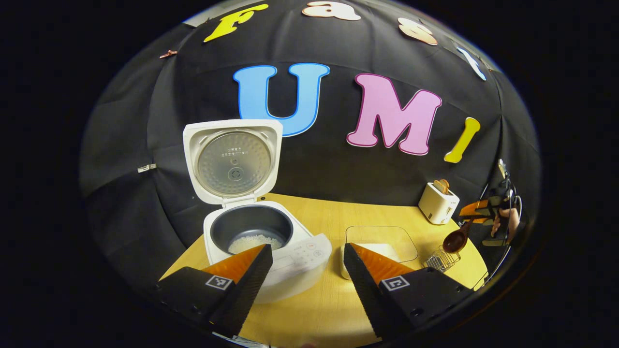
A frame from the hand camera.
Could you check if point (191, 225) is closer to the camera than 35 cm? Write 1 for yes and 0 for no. 0
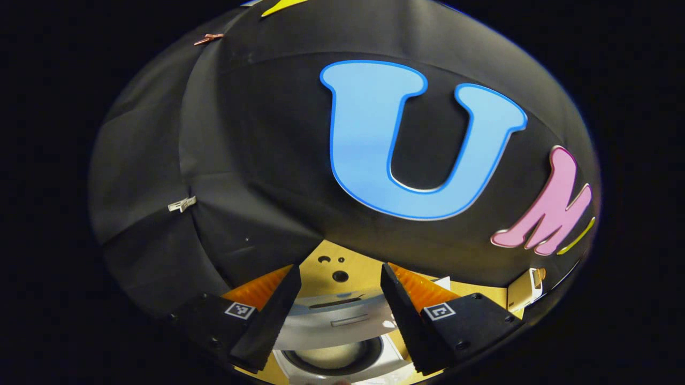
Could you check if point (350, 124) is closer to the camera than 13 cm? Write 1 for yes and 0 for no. 0
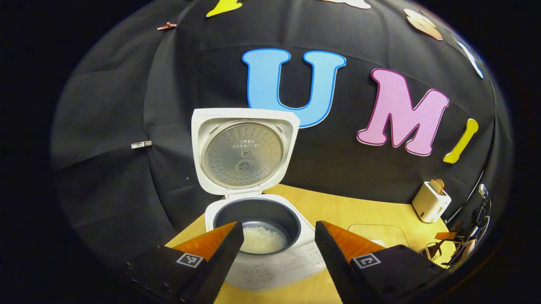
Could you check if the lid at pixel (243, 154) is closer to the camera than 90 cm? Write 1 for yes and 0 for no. 1
